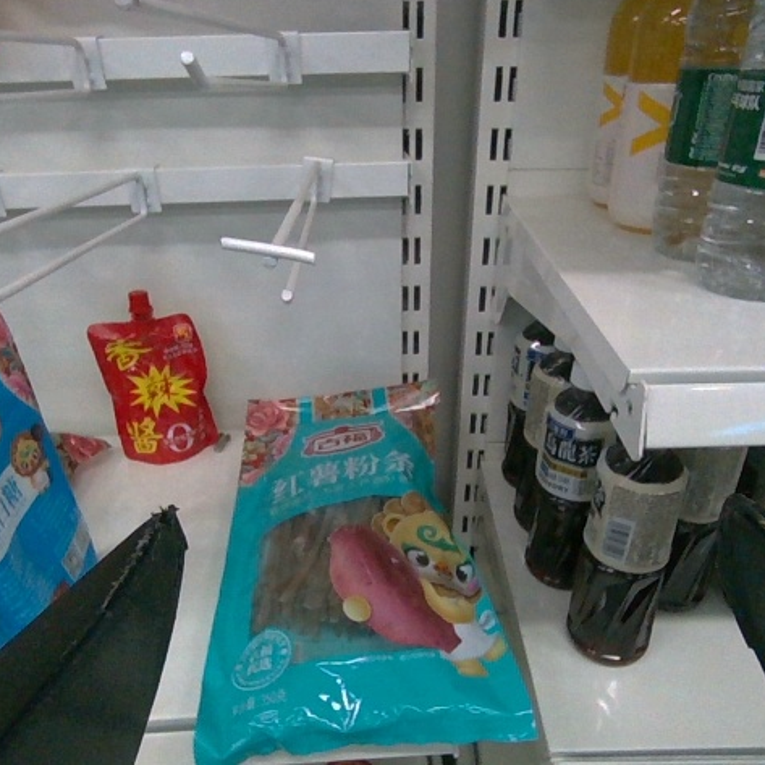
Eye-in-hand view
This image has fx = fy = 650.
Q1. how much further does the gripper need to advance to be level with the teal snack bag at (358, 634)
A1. 200 millimetres

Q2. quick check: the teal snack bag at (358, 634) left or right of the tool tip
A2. left

